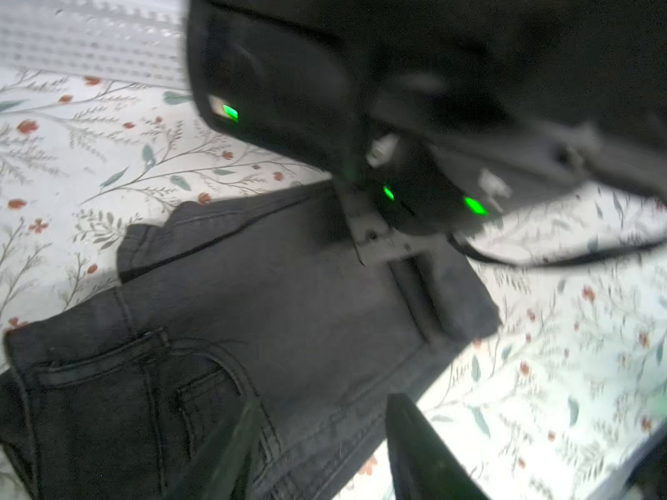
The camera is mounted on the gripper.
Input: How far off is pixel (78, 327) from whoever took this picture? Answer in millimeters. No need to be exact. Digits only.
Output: 184
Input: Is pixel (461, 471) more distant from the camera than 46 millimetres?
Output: Yep.
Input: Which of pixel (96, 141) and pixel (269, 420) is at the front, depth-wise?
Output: pixel (269, 420)
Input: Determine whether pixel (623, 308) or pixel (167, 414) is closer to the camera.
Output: pixel (167, 414)
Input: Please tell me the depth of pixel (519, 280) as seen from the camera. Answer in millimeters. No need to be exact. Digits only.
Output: 329
